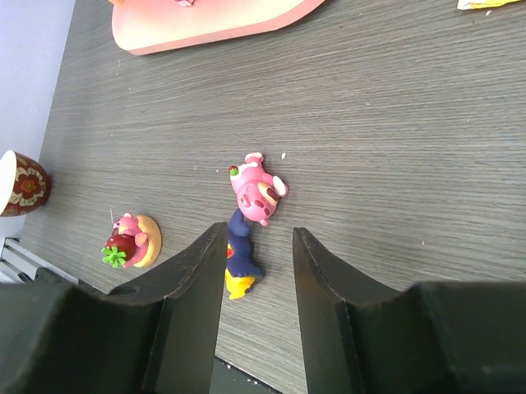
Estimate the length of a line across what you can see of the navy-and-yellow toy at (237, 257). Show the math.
Physical size ≈ 5.9 cm
Edges: (228, 223), (247, 291)
Apparent size = √((247 - 228)² + (291 - 223)²) = 71 px
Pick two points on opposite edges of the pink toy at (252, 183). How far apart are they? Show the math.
Physical size ≈ 5.0 cm
Edges: (238, 165), (274, 212)
Apparent size = √((274 - 238)² + (212 - 165)²) = 59 px
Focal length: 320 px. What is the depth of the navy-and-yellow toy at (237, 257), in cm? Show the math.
Distance from the camera = focal length · physical size / apparent size = 320 · 5.9 / 71 = 26.6 cm
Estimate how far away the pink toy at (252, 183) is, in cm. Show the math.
Distance from the camera = focal length · physical size / apparent size = 320 · 5.0 / 59 = 27.1 cm
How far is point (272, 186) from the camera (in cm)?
27.1
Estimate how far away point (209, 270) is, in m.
0.104
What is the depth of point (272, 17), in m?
0.283
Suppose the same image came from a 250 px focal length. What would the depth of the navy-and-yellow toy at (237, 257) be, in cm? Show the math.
Distance from the camera = focal length · physical size / apparent size = 250 · 5.9 / 71 = 20.8 cm
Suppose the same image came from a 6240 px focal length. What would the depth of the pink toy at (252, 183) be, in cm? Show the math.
Distance from the camera = focal length · physical size / apparent size = 6240 · 5.0 / 59 = 528.8 cm
